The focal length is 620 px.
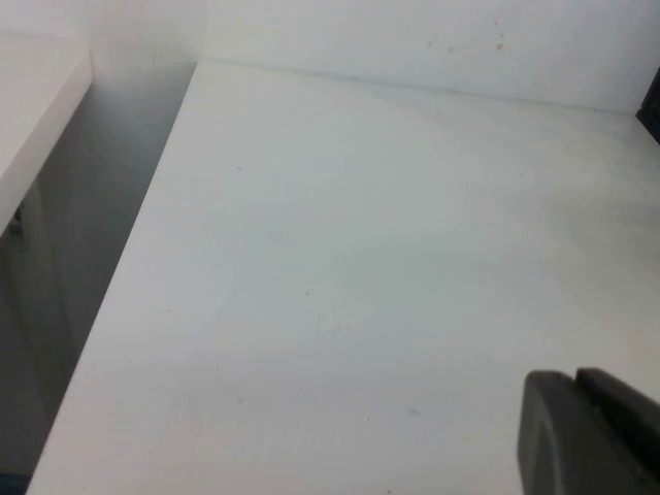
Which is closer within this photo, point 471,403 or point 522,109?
point 471,403

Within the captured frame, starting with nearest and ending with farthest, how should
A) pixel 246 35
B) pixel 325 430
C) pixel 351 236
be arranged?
1. pixel 325 430
2. pixel 351 236
3. pixel 246 35

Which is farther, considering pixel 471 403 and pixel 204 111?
pixel 204 111

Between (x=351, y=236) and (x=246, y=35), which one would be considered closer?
(x=351, y=236)

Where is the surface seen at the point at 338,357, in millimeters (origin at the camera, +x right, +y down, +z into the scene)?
(6, 52, 316)

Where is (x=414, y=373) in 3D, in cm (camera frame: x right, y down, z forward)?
(4.4, 6.0, 31.6)

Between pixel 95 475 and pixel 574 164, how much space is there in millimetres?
438

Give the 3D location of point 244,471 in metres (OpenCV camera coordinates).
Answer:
(-0.033, 0.089, 0.258)

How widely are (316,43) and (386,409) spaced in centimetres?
38.7

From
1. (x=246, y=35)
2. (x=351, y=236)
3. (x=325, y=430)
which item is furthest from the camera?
(x=246, y=35)

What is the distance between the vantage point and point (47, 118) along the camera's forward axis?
0.474m

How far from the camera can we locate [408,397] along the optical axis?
0.995 feet

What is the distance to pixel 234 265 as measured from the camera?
0.359 m

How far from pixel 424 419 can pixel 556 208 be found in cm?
23.9

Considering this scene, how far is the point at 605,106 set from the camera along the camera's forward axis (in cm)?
62.1

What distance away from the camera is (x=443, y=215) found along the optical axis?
436mm

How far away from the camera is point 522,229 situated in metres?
0.438

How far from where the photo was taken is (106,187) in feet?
2.209

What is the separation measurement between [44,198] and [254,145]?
12.95 inches

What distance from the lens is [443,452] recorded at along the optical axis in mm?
282

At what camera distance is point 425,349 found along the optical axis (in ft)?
1.086

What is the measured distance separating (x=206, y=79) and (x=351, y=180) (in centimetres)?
18.3

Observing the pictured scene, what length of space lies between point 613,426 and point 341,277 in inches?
10.95
